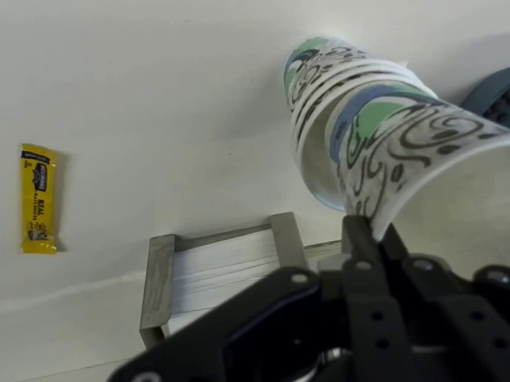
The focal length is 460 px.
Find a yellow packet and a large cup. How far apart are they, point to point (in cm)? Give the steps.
Yellow packet: pixel (37, 158), depth ≈ 37.4 cm
Large cup: pixel (485, 191), depth ≈ 19.1 cm
Gap across the image ≈ 28.7 cm
Depth gap = 37.4 − 19.1 = 18.3 cm
Total distance = √(gap across the image² + depth gap²) = √(28.7² + 18.3²) = 34.0 cm
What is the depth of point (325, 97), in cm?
24.2
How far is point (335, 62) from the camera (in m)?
0.268
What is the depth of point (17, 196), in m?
0.391
